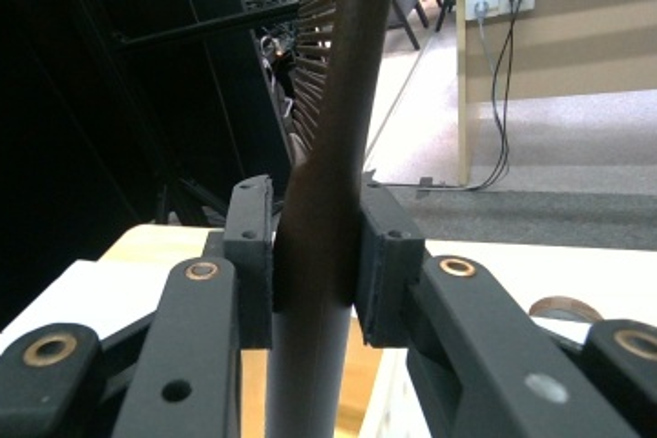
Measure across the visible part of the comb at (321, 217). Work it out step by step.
Physical span ~ 1.7 cm
Endpoints: (283, 213), (358, 221)
Span in pixels = sqrt((358 - 283)**2 + (221 - 213)**2) = 75 px
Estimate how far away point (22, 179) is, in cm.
105.8
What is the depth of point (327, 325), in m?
0.094
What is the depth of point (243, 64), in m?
1.268
